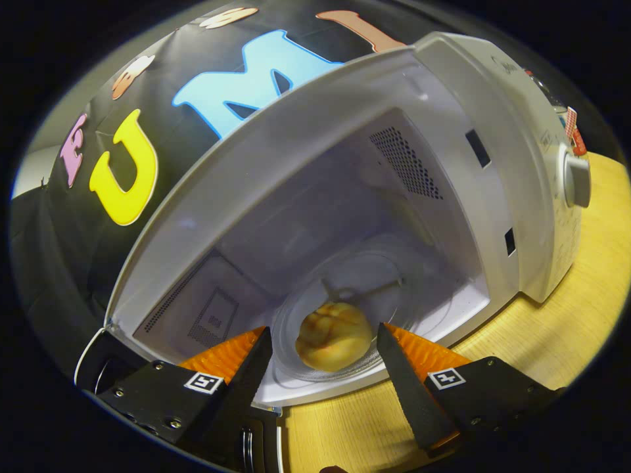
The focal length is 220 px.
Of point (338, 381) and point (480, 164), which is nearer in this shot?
point (480, 164)

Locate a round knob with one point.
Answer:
(578, 180)

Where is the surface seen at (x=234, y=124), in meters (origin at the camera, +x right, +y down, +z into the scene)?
(-0.168, -0.264, 0.362)

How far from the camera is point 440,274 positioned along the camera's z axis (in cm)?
17.7

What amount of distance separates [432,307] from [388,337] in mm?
66

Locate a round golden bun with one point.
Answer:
(333, 335)

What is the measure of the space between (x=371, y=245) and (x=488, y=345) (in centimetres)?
19.7

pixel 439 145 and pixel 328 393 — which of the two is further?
pixel 328 393

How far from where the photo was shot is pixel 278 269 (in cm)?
31.8

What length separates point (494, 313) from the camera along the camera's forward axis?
0.125m

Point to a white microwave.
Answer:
[489, 131]

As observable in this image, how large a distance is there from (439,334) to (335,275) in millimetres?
164

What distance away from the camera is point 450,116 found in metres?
0.067

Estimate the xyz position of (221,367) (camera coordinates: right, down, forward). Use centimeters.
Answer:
(-4.8, 7.4, 8.1)

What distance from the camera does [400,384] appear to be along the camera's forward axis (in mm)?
79

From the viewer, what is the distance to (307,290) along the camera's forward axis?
28.7cm

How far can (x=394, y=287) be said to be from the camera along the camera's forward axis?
203 mm

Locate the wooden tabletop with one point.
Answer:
[587,309]

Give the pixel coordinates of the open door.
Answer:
(101, 371)

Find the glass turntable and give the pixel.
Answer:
(357, 289)

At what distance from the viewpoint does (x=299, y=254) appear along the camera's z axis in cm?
30.8

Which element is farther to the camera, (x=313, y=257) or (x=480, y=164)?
(x=313, y=257)

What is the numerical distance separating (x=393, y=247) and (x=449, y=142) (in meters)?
0.185
